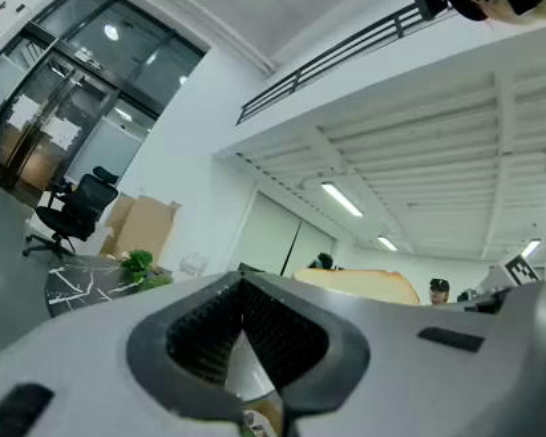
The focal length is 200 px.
Q: How far from the camera would you say the surface at (128, 17) is in m? Roughly is fine. Use a full sentence.
A: The range from the camera to the surface at (128, 17) is 2.1 metres.
Q: As seen in the photo, which lies farther from the camera: the surface at (340, 238) or the surface at (401, 183)? Use a full sentence.
A: When the surface at (340, 238) and the surface at (401, 183) are compared by camera distance, the farther is the surface at (340, 238).
Q: What's the depth of the surface at (234, 243) in this frame in m? Roughly is fine. Use a full sentence.
A: By my estimate, the surface at (234, 243) is 3.9 metres from the camera.
